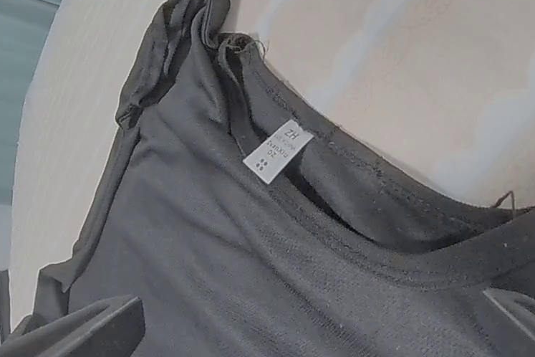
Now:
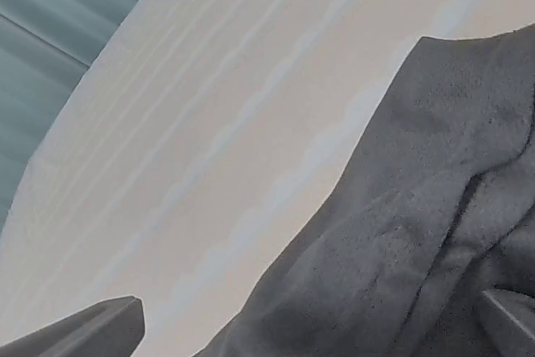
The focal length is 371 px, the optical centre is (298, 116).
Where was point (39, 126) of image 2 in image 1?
[31, 69]
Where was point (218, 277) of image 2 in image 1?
hidden
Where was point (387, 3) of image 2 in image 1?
out of view
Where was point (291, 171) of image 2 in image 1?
hidden
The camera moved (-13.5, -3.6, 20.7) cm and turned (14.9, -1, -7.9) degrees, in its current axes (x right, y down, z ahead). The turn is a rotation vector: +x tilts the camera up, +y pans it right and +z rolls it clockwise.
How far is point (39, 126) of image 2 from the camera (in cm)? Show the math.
Match in image 1: (31, 69)
Lens distortion: too large to triangulate
Depth ≈ 146.5 cm
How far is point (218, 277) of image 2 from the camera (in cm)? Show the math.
Match in image 1: hidden, so can't triangulate
Depth ≈ 17.4 cm
